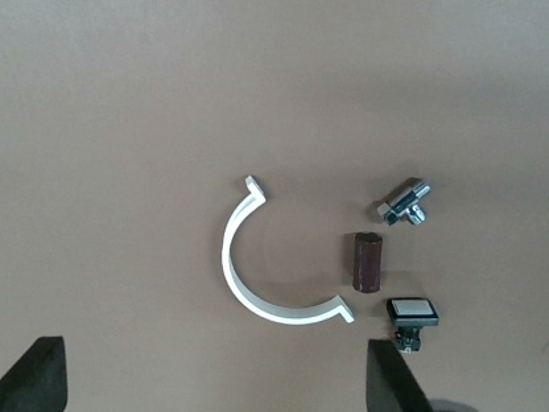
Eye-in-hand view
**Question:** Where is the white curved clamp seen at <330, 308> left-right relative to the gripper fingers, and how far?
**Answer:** right: 10.2 centimeters

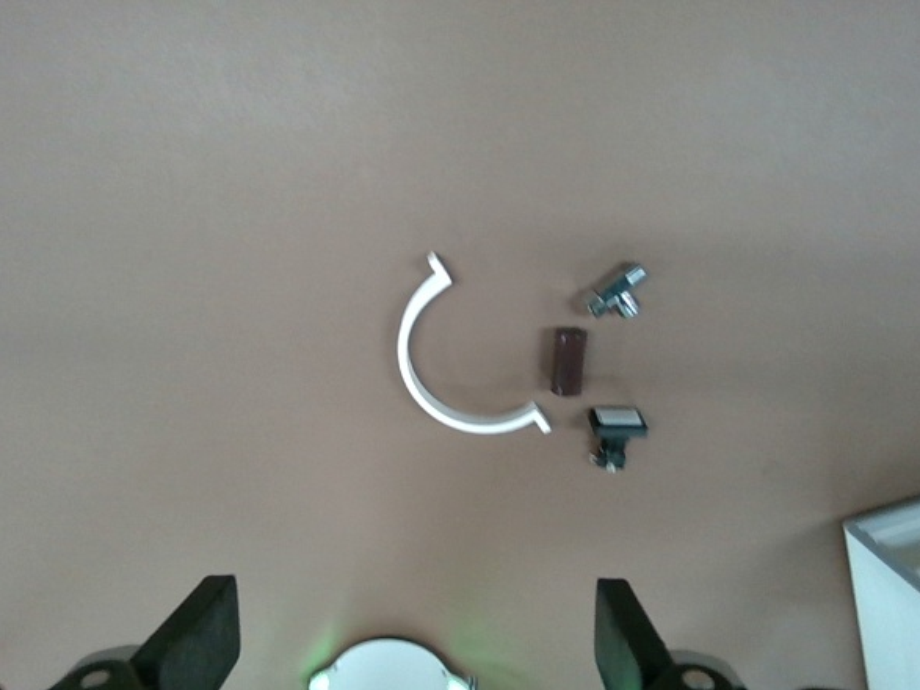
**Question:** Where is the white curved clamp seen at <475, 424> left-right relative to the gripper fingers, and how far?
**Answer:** right: 3.0 centimeters

